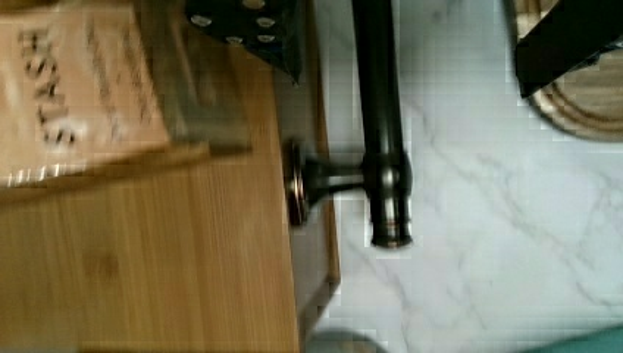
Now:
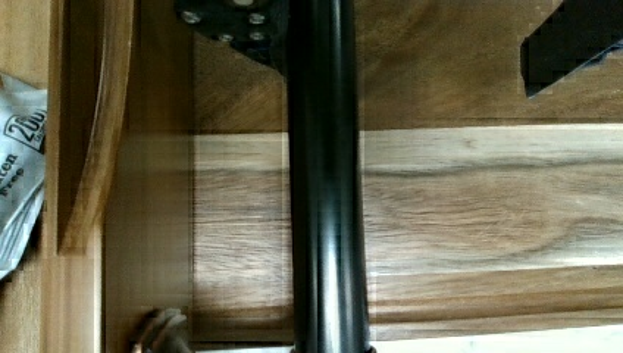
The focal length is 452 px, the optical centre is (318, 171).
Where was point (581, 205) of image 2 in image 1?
out of view
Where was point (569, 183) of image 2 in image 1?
out of view
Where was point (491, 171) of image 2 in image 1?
out of view
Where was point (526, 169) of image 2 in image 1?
out of view
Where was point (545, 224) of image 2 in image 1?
out of view
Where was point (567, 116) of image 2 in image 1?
out of view
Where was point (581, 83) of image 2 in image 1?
out of view
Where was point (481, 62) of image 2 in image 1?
out of view
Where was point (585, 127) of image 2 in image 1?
out of view
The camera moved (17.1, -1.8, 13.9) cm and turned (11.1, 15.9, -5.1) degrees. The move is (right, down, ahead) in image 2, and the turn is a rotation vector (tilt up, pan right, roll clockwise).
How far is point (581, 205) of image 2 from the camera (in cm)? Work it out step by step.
Same point in image 1: out of view, so can't triangulate
Depth by eye ~ 20.3 cm
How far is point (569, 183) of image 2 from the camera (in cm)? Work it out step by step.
Same point in image 1: out of view, so can't triangulate
Depth by eye ~ 20.3 cm
